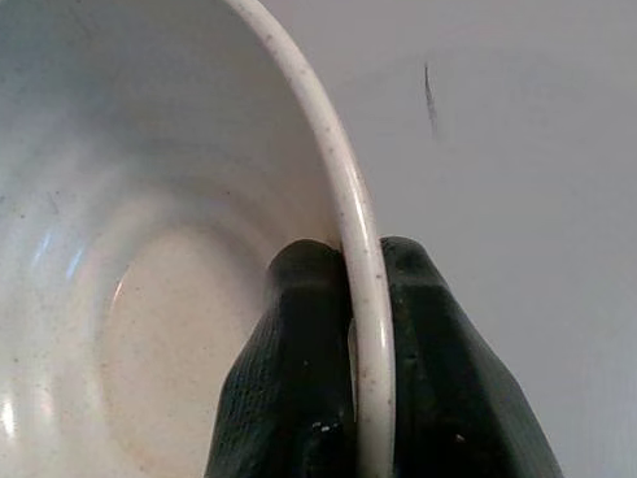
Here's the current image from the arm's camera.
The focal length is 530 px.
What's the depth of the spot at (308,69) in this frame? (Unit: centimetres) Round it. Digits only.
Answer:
8
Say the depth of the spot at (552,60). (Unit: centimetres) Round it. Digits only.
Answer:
17
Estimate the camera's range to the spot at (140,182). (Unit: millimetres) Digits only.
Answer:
148
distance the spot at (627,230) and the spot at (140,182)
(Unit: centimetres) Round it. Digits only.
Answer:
13
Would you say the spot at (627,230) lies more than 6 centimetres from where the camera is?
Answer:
yep
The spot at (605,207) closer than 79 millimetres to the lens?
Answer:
nope
